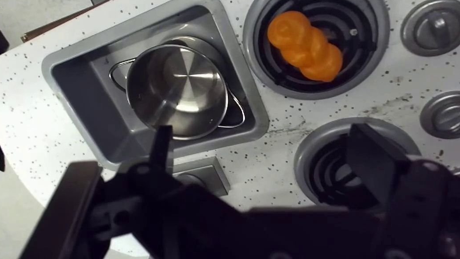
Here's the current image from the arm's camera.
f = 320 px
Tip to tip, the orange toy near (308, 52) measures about 8 cm.
